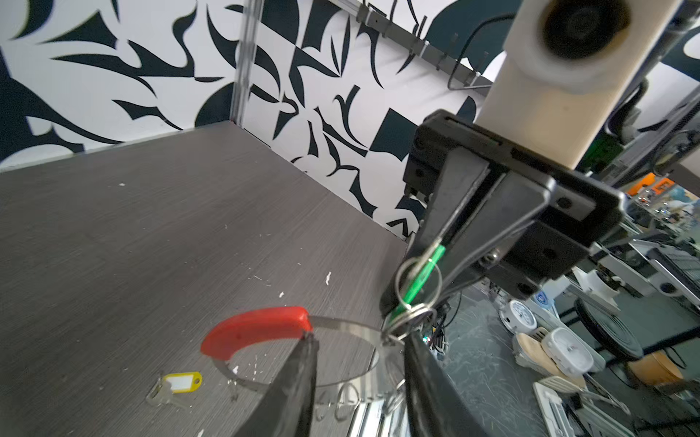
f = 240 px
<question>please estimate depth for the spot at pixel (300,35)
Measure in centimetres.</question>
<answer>From the viewpoint of this photo, the spot at pixel (300,35) is 70 cm away.</answer>
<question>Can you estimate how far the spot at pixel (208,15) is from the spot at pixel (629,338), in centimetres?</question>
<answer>The straight-line distance between the spot at pixel (629,338) and the spot at pixel (208,15) is 218 cm.</answer>
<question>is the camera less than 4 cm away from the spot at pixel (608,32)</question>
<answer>no</answer>
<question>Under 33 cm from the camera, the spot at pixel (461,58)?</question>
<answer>no</answer>
